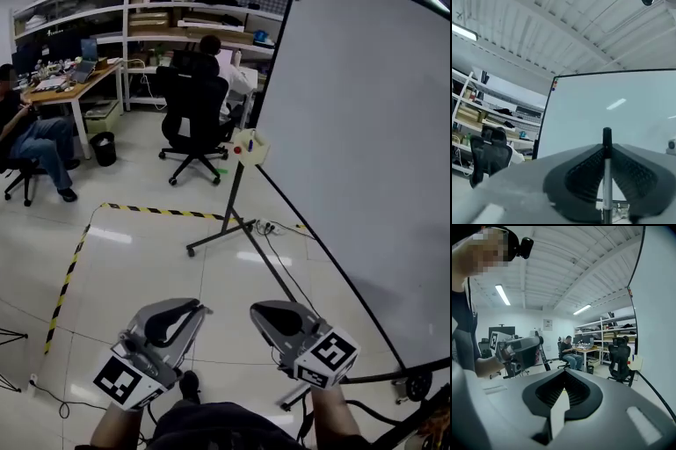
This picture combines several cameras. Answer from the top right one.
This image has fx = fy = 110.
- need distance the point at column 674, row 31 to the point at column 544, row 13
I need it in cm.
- 217.1 cm
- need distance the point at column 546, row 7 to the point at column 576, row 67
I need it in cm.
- 150.5 cm
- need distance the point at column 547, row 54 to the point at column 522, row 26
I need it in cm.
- 80.3 cm
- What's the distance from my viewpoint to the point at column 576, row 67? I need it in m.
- 2.501 m
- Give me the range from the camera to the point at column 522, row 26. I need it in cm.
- 168.3 cm
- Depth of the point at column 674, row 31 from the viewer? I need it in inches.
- 30.0 in
